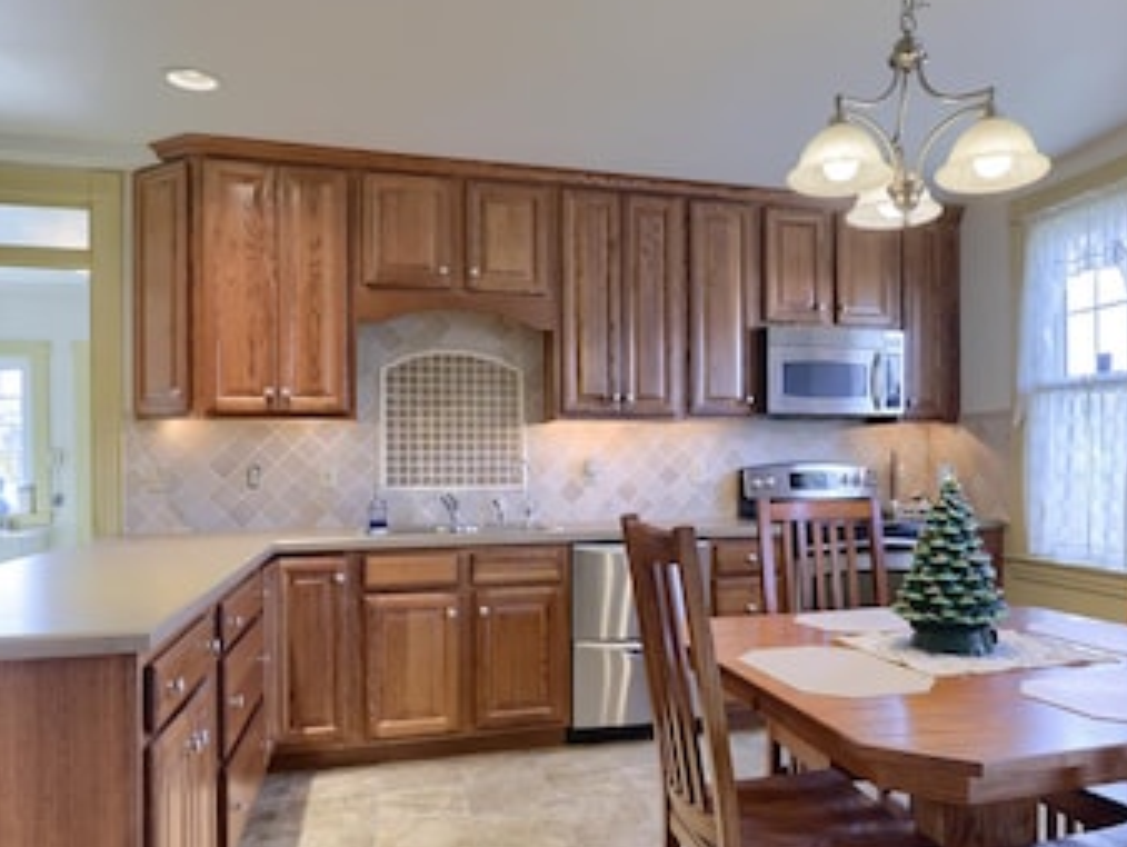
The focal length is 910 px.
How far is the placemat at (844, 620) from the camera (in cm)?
224.2
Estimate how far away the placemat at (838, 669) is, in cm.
177.1
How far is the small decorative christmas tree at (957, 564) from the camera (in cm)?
190.2
